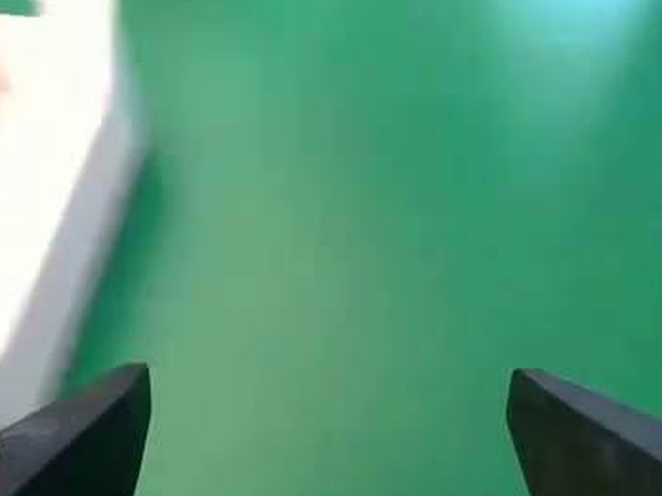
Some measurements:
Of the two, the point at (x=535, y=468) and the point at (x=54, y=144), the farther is the point at (x=54, y=144).
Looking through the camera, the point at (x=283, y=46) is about 0.316m away.
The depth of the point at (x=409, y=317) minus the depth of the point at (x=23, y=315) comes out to 0.052m.
